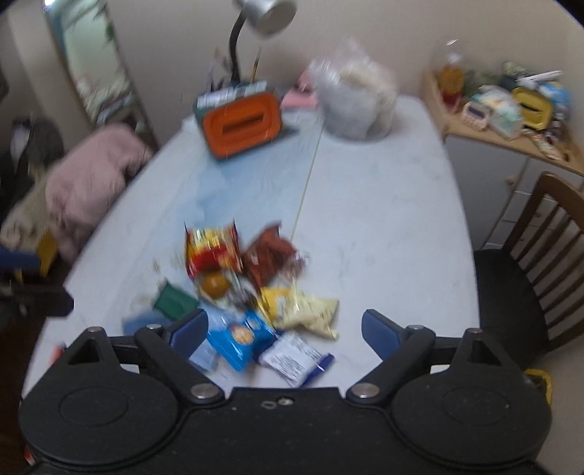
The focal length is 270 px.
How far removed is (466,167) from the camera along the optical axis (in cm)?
64.9

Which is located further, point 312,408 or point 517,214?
point 517,214

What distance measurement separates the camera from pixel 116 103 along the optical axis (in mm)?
2658

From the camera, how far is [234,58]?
0.744 m

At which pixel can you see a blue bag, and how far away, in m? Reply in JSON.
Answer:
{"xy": [239, 337], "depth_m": 0.307}

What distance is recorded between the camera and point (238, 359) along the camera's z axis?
0.289 meters

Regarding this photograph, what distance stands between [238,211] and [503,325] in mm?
765

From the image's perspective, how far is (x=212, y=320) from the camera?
35.7 cm

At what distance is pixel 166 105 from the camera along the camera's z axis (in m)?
1.100

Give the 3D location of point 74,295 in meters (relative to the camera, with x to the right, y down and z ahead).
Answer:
(-0.461, 0.117, 0.429)

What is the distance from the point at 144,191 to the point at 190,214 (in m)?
0.194

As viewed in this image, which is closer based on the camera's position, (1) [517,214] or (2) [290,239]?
(2) [290,239]

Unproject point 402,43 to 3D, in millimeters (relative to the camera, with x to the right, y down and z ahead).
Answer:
(378, -664, 696)

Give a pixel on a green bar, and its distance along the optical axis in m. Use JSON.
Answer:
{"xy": [173, 299], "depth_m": 0.394}

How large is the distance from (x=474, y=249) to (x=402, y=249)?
71.7 centimetres

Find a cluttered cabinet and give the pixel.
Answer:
(511, 116)

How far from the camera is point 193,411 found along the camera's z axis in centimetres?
4.8

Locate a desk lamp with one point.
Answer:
(263, 14)

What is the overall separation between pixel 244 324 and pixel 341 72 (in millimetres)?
562

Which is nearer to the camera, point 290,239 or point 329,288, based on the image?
point 329,288

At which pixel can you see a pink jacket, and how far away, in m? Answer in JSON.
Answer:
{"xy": [91, 171], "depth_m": 0.875}

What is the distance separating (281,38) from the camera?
0.792m

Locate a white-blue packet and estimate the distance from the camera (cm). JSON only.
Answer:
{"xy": [295, 358], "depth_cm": 31.2}
